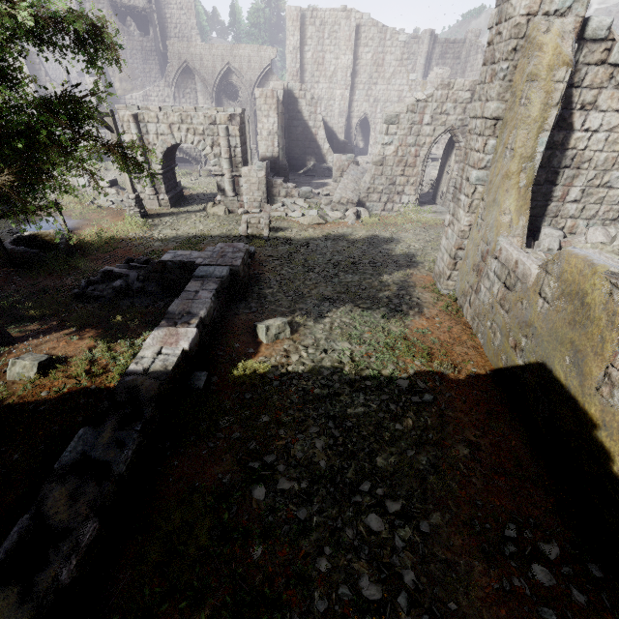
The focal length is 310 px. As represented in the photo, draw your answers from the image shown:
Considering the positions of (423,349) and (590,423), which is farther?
(423,349)

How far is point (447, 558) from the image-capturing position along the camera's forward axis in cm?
388

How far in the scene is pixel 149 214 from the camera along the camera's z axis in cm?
1692

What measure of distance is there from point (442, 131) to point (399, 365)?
13.9 metres

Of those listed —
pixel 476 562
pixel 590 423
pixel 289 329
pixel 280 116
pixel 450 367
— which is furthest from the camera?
pixel 280 116

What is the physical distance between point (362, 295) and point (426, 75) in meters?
41.1

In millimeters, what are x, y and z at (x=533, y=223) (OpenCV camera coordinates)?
(6291, -2405, 8695)

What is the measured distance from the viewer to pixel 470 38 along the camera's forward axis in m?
34.9

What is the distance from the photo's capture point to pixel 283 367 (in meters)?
6.86

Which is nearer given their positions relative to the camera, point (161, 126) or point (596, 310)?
point (596, 310)

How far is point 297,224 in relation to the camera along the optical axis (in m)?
15.8

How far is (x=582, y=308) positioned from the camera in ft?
14.9

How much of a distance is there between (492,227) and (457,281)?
2255 millimetres

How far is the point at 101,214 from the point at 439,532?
19438 mm

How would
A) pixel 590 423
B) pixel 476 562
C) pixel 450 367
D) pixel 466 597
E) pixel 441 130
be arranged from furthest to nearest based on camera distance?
pixel 441 130, pixel 450 367, pixel 590 423, pixel 476 562, pixel 466 597

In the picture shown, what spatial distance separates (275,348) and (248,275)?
3427 millimetres

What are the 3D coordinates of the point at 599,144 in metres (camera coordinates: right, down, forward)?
(7.10, -4.04, 7.59)

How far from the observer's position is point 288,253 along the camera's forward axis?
12336mm

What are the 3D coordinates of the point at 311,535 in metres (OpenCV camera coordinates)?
(0.03, 2.92, 4.01)

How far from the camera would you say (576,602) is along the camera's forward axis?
354 centimetres

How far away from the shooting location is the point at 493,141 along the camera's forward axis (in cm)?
749

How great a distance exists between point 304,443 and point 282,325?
321 centimetres

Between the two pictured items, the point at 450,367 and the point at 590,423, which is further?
the point at 450,367
